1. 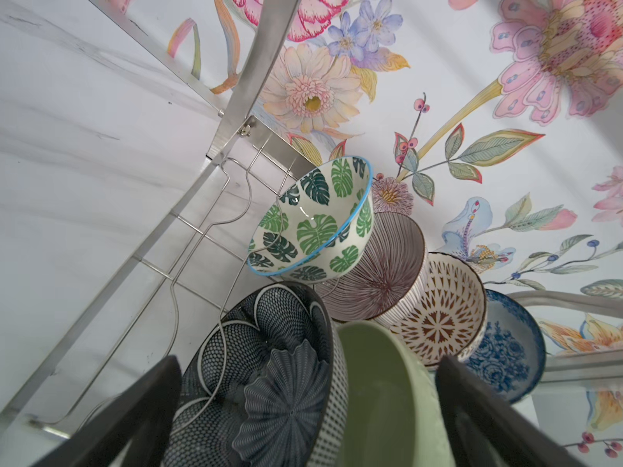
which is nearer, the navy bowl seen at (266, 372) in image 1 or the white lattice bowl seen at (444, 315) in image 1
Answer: Pretty sure it's the navy bowl.
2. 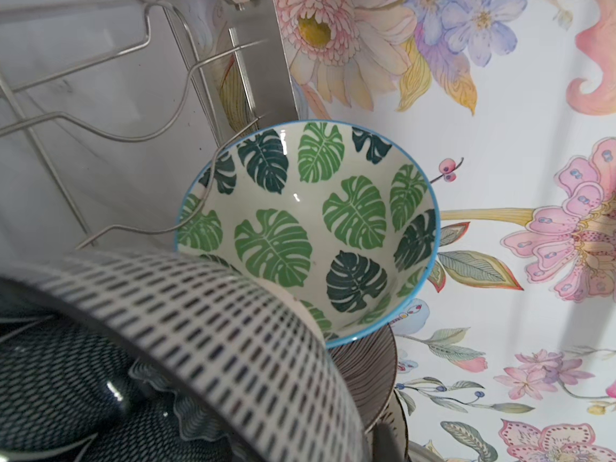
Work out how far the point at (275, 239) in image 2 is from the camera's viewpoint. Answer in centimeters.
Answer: 21.7 cm or so.
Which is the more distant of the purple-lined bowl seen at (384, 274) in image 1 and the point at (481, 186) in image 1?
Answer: The point at (481, 186) in image 1 is deeper.
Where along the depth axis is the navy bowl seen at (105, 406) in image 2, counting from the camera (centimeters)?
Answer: It's about 12.7 cm away.
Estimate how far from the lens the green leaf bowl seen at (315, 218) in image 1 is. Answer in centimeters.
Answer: I'd estimate 27.0 cm.
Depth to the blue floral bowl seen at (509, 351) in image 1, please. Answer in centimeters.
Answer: Around 28.0 cm.
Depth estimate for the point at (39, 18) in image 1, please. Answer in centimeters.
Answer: Around 24.2 cm.
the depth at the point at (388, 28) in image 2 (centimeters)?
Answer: The depth is 23.3 cm.
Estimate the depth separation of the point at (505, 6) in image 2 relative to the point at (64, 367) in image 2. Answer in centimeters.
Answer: Around 9.0 cm deeper.
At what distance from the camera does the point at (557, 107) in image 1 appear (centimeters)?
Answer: Around 28.4 cm.
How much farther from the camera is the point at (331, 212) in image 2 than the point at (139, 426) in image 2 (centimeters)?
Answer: Estimated 7.7 cm.
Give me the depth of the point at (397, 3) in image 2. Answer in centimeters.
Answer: Maybe 22.4 cm.
